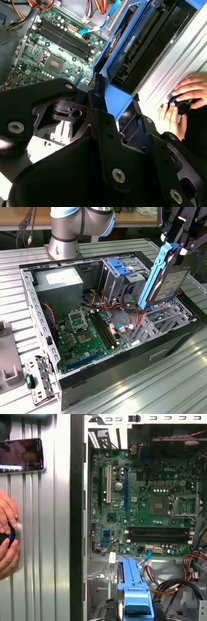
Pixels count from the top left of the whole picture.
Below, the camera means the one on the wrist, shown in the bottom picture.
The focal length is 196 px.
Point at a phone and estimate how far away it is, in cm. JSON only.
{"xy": [12, 454], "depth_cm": 47.3}
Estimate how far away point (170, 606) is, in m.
0.47
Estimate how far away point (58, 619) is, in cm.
51.2
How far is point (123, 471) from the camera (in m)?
0.45
